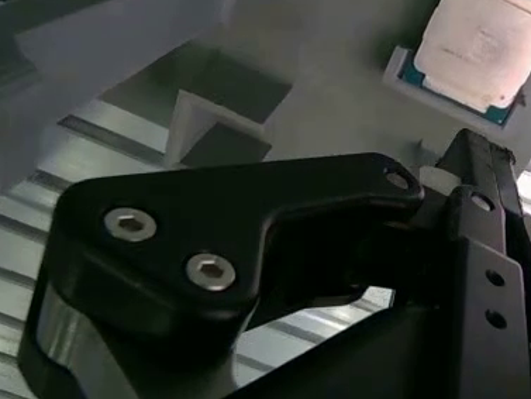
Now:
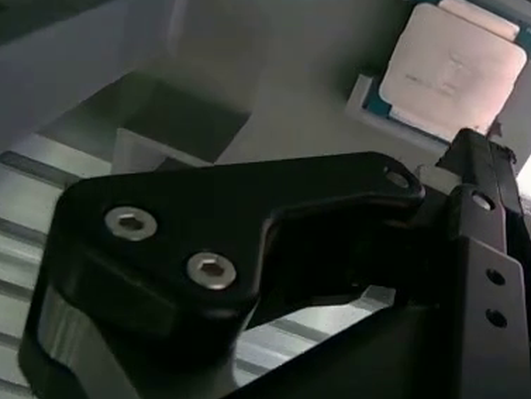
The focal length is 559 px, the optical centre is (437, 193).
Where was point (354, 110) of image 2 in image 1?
[390, 79]
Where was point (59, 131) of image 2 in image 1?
[120, 97]
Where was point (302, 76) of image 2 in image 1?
[342, 48]
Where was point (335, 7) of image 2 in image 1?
out of view
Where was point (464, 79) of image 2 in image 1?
[492, 51]
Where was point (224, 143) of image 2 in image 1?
[271, 106]
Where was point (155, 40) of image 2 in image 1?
[212, 11]
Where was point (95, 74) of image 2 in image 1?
[164, 36]
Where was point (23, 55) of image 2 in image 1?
[114, 13]
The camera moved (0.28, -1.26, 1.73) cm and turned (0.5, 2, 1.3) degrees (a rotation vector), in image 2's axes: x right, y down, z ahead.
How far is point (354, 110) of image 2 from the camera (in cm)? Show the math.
In image 1: (390, 79)
Lens distortion: small
Without the rotation = (390, 79) rotated by (-0.5, -2, -1.3) degrees = (368, 85)
Parallax in y = 85 - 110 = -25 px
Pixels from centre = 85 - 193 = -108 px
Depth = (focal length * move down - pixels from centre * move ahead) / parallax = (559 * (-1.26) - (-108) * 1.73) / (-25) = (-704.34 - (-186.84)) / (-25) = -517.5 / (-25) = 20.7 cm
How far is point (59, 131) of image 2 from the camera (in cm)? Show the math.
In image 1: (120, 97)
Lens distortion: small
Without the rotation = (120, 97) rotated by (-0.5, -2, -1.3) degrees = (92, 108)
Parallax in x = 92 - 59 = 33 px
Pixels from centre = 92 - 437 = -345 px
Depth = (focal length * move right - pixels from centre * move ahead) / parallax = (559 * 0.28 - (-345) * 1.73) / 33 = (156.52 - (-596.85)) / 33 = 753.37 / 33 = 22.8 cm
